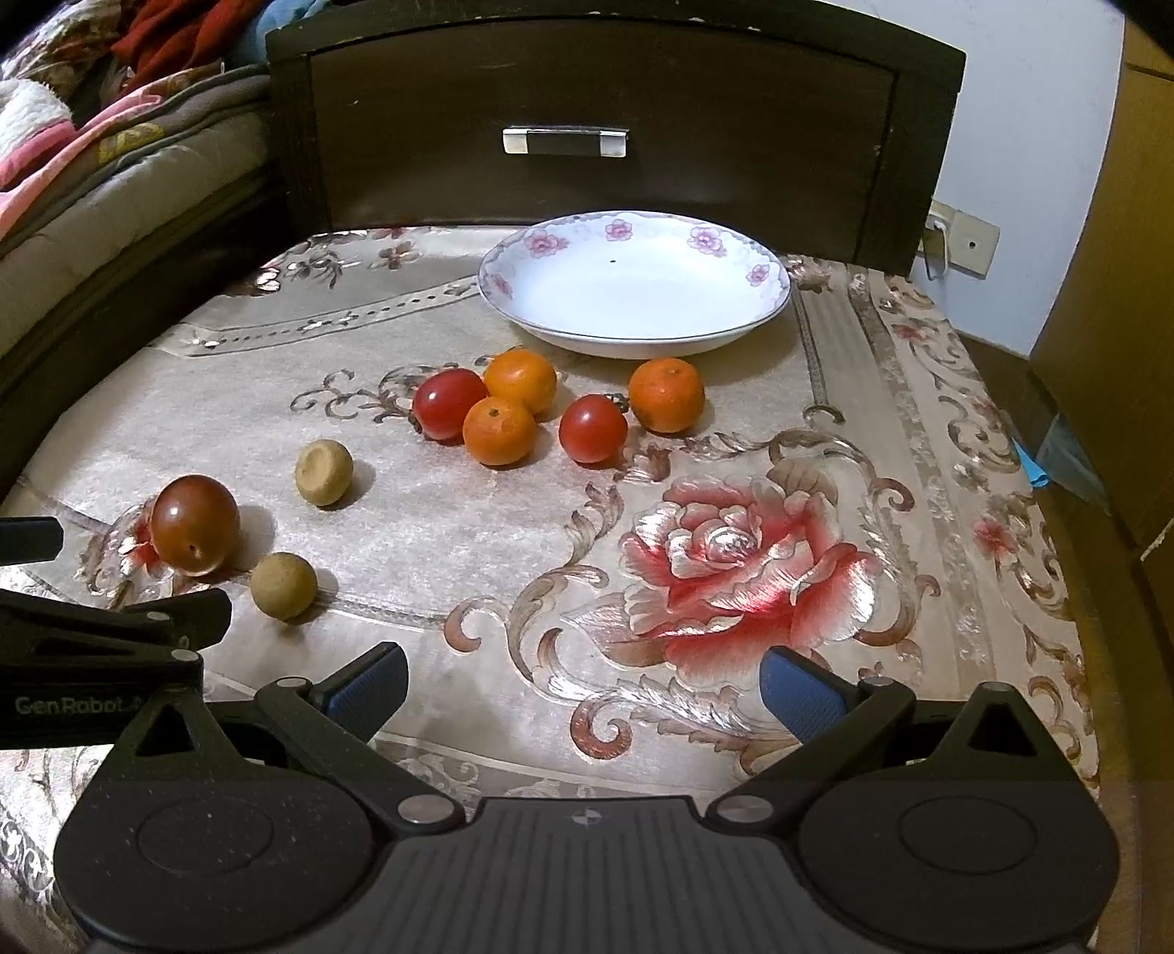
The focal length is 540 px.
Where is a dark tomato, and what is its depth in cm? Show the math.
Location: (442, 402)
Opposite edges: (423, 432), (468, 370)
Span in pixels = √((468 - 423)² + (432 - 370)²) = 77 px
Real span ≈ 3.5 cm
Depth = focal length × real span / span in pixels = 540 × 3.5 / 77 = 24.5 cm
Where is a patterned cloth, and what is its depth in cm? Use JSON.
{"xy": [580, 624], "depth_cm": 18.4}
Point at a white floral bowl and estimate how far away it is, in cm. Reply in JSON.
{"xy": [593, 282], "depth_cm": 33.0}
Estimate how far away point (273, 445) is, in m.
0.242
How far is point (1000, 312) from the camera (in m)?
0.661
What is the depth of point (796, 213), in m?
0.334
